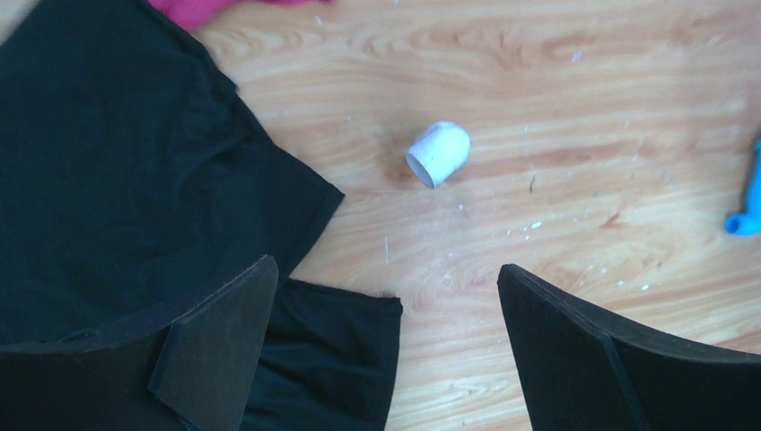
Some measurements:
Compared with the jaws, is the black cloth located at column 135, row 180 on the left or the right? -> Left.
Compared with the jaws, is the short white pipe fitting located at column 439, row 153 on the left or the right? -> Right.
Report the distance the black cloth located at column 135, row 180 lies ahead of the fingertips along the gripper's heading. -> About 9.8 cm.
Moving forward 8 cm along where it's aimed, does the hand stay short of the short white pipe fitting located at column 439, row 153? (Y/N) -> Y.
